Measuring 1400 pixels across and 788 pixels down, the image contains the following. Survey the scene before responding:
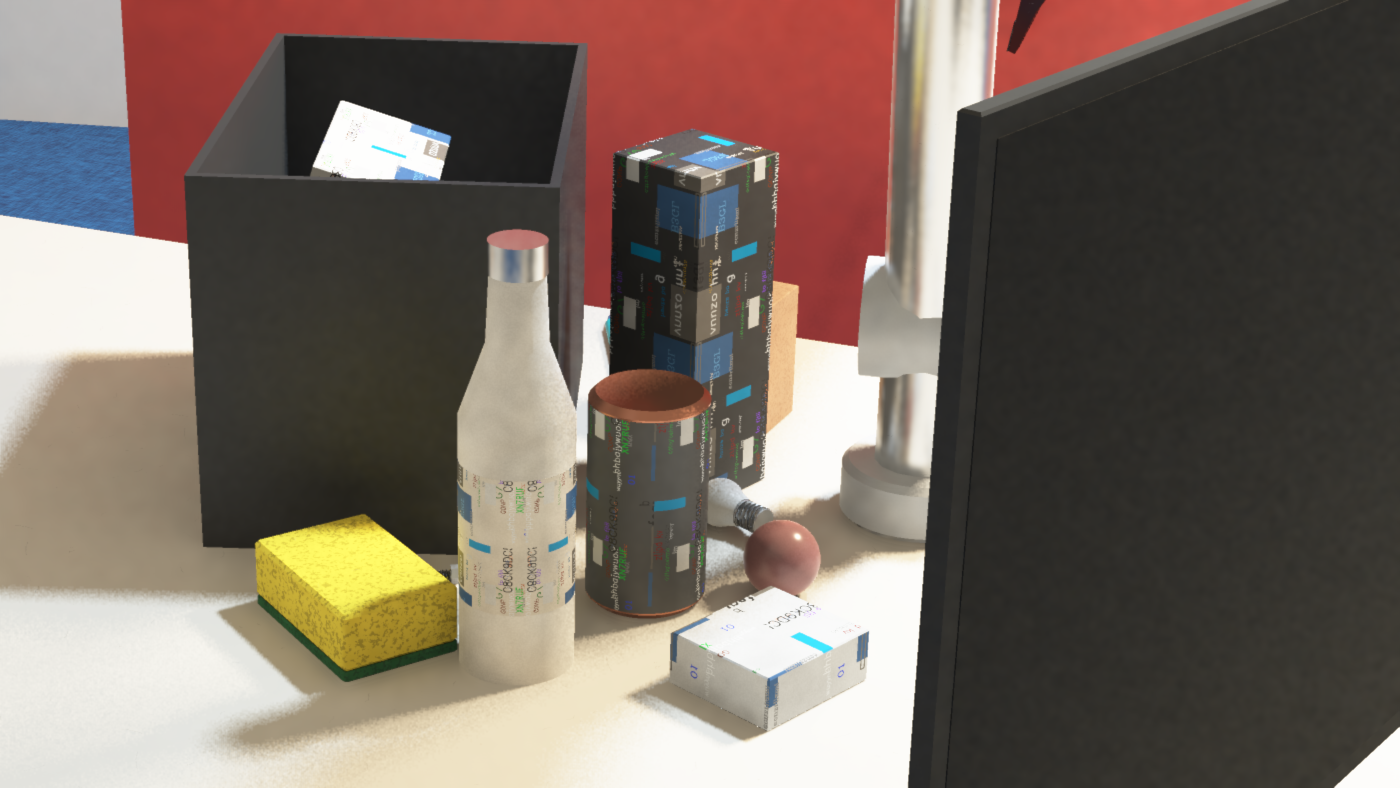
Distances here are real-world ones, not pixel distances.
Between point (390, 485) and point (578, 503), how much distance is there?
13.2 centimetres

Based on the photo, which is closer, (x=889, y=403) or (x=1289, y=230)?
(x=1289, y=230)

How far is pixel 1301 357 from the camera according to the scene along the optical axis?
2.976ft

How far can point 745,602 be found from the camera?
4.278 ft

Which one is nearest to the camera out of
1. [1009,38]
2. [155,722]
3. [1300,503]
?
[1300,503]

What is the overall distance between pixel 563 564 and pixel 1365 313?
0.467m

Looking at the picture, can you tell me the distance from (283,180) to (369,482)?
0.592 feet

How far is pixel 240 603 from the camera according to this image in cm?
134.9

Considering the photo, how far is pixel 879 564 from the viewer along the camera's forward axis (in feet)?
4.649

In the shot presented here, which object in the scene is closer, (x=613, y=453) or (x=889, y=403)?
(x=613, y=453)

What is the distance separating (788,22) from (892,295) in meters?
0.612

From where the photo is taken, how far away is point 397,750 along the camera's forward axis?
1.214m

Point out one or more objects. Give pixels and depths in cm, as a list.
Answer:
- bulb (734,507): 143.5 cm
- box (699,280): 141.3 cm

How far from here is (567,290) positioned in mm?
1444

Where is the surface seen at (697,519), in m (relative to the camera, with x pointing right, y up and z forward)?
(-0.001, -0.067, 1.336)

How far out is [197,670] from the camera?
128.0 centimetres

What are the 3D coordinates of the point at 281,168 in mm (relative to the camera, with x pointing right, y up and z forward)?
(-269, 145, 1604)

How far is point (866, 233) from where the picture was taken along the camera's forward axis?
2012 mm
